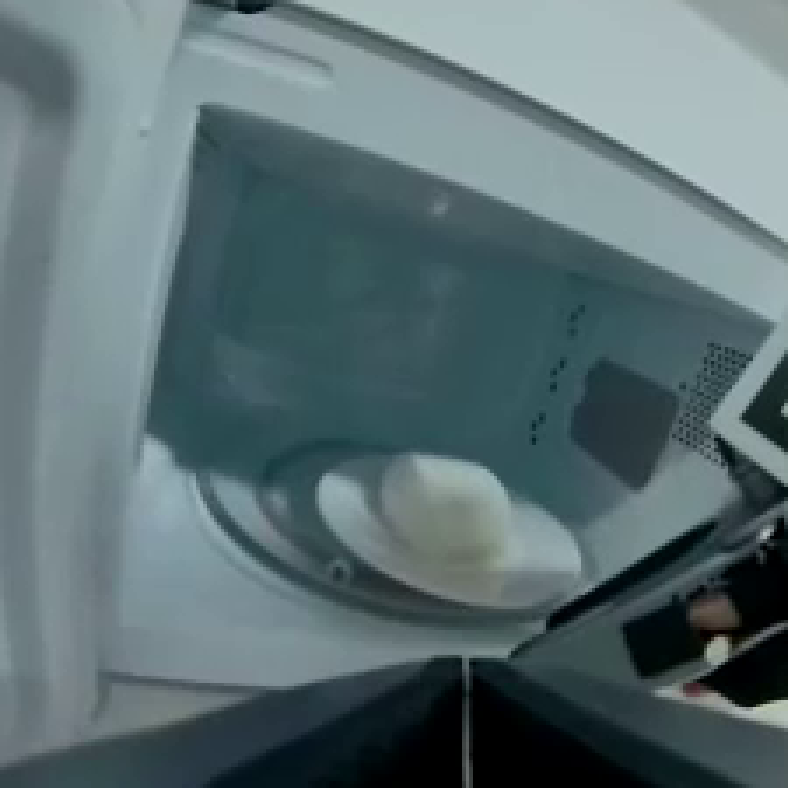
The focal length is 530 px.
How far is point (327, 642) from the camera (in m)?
0.205
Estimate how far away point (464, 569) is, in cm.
25.6
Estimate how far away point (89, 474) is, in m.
0.131
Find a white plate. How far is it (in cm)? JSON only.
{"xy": [541, 569], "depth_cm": 27.1}
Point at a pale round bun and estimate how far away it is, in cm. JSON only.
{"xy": [443, 506], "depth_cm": 25.8}
